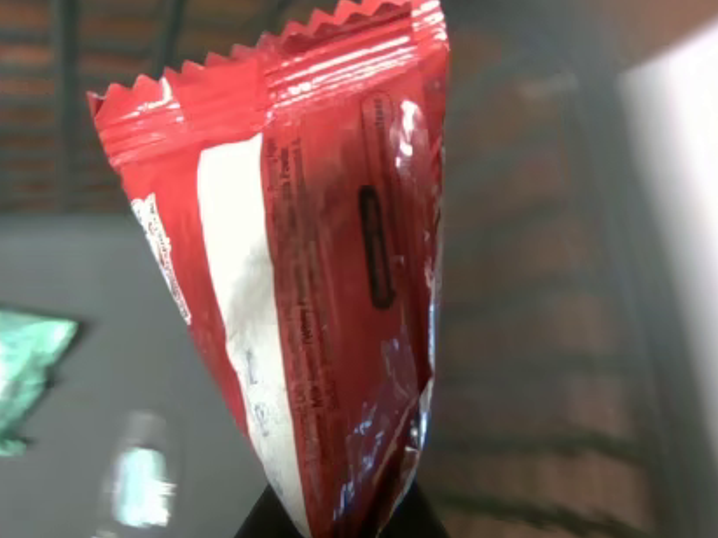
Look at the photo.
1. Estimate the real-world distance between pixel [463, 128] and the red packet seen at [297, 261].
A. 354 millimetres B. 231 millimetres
B
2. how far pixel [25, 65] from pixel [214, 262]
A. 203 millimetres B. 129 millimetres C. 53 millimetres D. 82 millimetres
A
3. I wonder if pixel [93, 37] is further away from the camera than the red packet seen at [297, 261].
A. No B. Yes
B
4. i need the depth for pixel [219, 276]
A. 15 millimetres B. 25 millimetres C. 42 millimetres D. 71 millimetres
D
